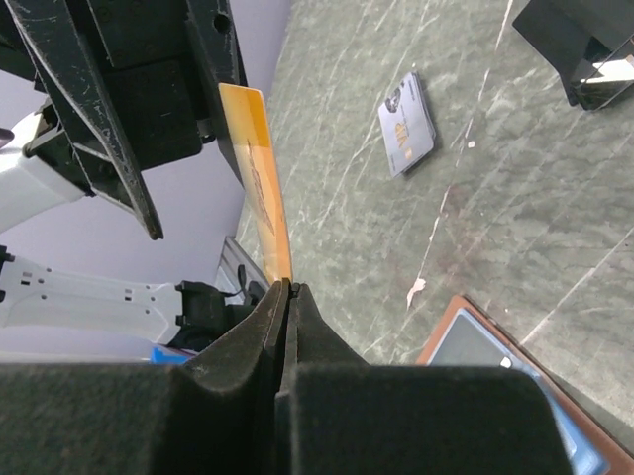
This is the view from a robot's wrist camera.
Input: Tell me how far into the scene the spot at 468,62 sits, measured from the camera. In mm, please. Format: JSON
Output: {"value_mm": 367}
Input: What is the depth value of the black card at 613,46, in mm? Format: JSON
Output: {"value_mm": 255}
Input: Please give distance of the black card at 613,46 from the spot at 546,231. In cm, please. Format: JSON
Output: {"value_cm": 11.6}
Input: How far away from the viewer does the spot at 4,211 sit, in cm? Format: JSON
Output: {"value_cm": 33.4}
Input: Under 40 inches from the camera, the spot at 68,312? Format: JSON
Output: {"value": true}
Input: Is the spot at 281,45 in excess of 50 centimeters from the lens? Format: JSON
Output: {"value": true}
